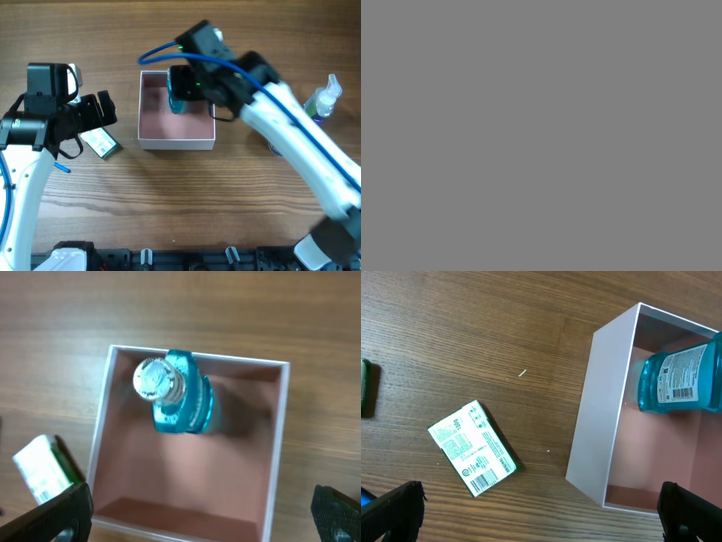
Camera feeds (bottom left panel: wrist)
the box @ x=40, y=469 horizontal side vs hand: left
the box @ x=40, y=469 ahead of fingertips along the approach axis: 0.195 meters
